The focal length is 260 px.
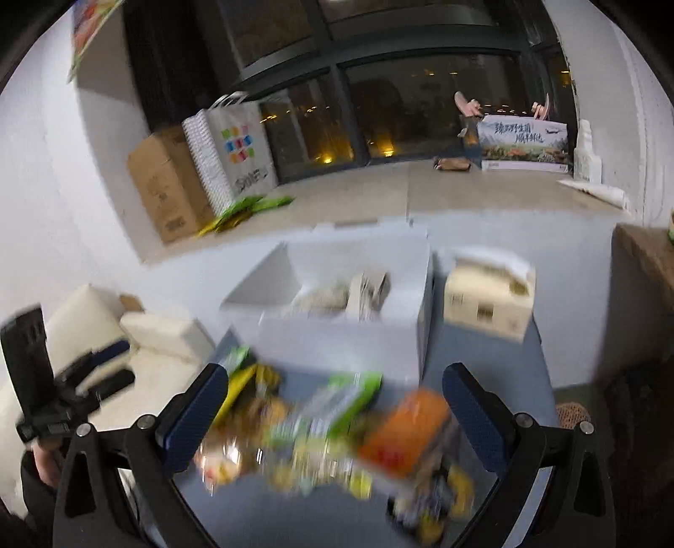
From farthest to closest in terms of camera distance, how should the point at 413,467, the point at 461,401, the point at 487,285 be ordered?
1. the point at 487,285
2. the point at 413,467
3. the point at 461,401

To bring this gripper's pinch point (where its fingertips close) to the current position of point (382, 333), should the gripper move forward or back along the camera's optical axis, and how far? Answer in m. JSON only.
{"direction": "forward", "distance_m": 0.134}

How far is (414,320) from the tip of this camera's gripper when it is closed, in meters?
0.133

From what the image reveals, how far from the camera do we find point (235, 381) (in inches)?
13.10

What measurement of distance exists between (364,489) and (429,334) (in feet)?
0.796

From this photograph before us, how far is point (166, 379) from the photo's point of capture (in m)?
0.813

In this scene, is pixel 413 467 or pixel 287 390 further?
pixel 287 390

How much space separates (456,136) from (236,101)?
0.807 metres

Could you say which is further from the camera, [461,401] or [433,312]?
[433,312]

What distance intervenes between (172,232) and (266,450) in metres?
0.839

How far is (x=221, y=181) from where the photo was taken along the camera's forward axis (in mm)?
757

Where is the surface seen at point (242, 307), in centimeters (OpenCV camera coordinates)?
(-14.6, 2.6, 40.4)

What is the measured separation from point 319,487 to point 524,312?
329 millimetres

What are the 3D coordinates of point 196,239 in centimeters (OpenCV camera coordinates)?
(-42.4, -16.3, 72.2)

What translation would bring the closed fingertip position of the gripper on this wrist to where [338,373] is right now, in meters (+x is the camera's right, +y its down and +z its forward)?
(0.007, 0.077, 0.221)

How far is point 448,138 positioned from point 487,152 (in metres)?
0.269

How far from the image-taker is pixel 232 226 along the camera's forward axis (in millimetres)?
675

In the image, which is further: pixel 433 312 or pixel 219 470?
pixel 433 312

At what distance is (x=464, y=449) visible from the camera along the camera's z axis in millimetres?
219

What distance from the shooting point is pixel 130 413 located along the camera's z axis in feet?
2.267

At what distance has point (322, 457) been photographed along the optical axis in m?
0.211

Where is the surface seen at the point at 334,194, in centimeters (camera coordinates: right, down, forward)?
(0.6, -26.2, 66.3)

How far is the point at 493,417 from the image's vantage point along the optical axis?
67 millimetres

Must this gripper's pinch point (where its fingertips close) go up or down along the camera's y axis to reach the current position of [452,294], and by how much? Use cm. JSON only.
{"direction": "up", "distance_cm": 3.3}

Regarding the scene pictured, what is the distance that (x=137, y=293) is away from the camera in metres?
0.912

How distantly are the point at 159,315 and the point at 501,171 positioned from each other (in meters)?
1.320

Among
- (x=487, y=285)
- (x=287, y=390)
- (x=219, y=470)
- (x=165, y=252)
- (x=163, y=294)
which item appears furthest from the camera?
(x=163, y=294)
